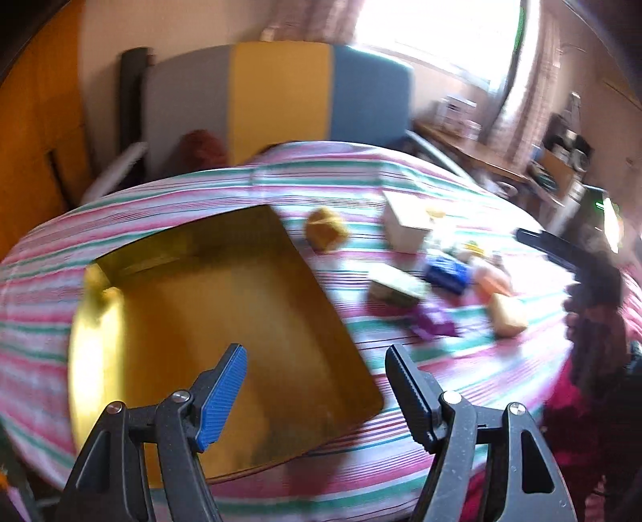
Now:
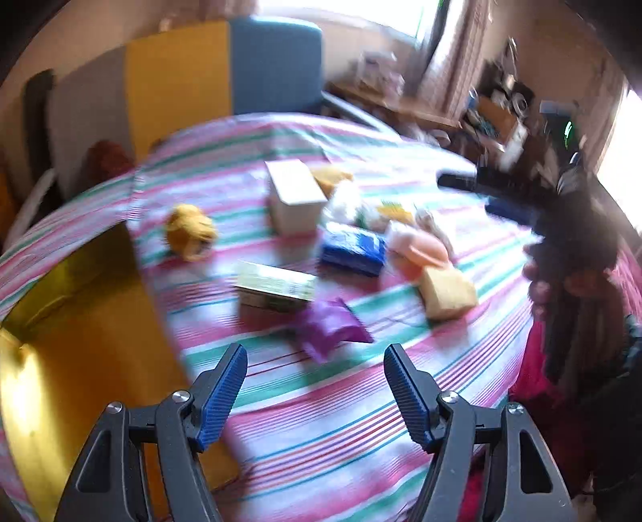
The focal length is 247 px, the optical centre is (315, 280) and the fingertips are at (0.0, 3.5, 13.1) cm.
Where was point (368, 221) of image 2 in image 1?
[456, 252]
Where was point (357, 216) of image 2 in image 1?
[450, 247]
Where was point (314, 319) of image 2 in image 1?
[427, 313]
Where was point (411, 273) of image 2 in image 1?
[483, 297]
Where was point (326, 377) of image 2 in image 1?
[426, 359]
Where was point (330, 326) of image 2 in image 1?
[438, 319]
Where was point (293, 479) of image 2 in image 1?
[394, 434]
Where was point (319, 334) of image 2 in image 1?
[431, 323]
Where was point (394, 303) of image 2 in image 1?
[471, 317]
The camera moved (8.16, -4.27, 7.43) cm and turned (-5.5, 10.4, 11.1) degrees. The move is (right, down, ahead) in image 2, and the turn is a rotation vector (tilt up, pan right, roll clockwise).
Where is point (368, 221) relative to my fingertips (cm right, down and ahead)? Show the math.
Same point in image 1: (456, 252)
Lens distortion: too large to triangulate
Depth ~ 32.1 cm
Right of the camera ~ 7.1 cm
Down from the camera ~ -7.9 cm
Offset = (right, down, depth) - fingertips = (7.1, -7.9, 32.1) - (0.0, 3.5, 13.1) = (7.1, -11.4, 19.0) cm
Between the fingers? no
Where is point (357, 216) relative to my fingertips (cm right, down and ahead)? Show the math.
Same point in image 1: (450, 247)
Lens distortion: too large to triangulate
Depth ~ 32.5 cm
Right of the camera ~ 5.7 cm
Down from the camera ~ -8.7 cm
Offset = (right, down, depth) - fingertips = (5.7, -8.7, 32.5) - (0.0, 3.5, 13.1) = (5.7, -12.2, 19.4) cm
Between the fingers? no
